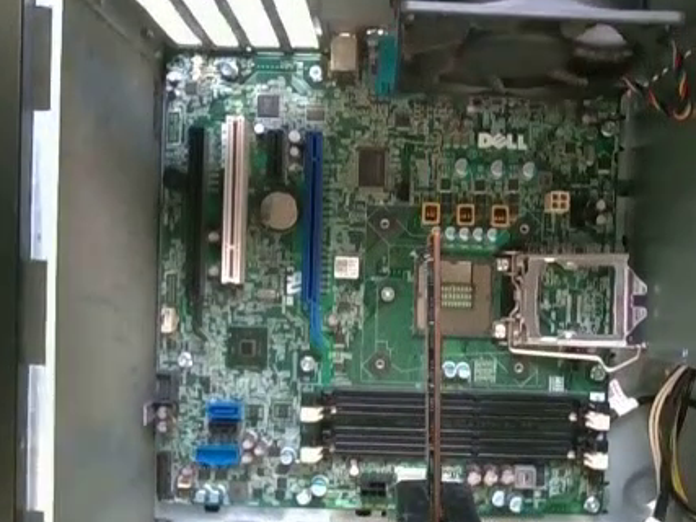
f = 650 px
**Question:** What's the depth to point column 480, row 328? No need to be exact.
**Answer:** About 341 mm

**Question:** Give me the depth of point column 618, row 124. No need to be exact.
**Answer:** About 345 mm

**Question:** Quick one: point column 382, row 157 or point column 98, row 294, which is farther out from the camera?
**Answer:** Point column 382, row 157

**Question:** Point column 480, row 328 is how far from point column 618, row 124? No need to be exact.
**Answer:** About 134 mm

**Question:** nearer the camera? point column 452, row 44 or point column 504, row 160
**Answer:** Point column 452, row 44

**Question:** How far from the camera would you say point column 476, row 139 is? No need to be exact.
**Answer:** About 348 mm

